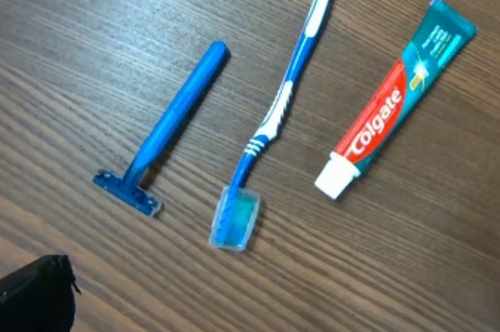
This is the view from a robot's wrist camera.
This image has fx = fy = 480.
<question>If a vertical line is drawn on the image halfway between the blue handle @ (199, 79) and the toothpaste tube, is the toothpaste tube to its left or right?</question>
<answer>Right.</answer>
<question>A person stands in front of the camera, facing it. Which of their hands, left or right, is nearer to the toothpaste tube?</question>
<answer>Left.</answer>
